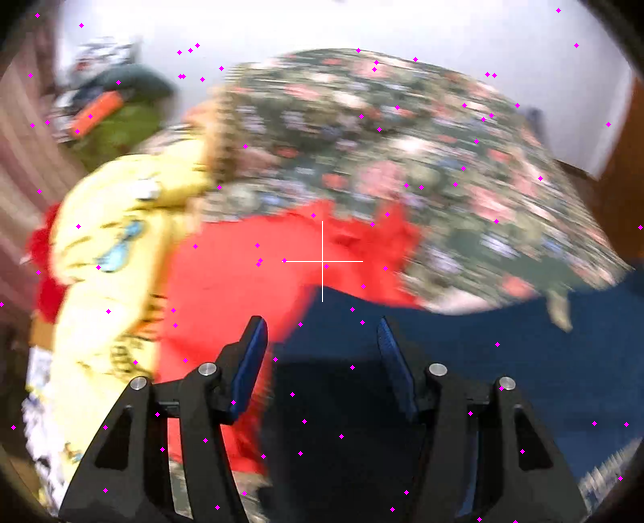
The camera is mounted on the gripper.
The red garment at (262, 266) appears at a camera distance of 23 centimeters.
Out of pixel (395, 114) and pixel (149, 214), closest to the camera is pixel (149, 214).
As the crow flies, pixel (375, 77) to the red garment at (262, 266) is 38 centimeters.
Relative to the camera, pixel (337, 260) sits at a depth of 20 centimeters.
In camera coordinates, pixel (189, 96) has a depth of 104 centimeters.
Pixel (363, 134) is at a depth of 35 centimeters.
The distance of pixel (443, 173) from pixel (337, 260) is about 19 centimeters.
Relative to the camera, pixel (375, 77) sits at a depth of 35 centimeters.
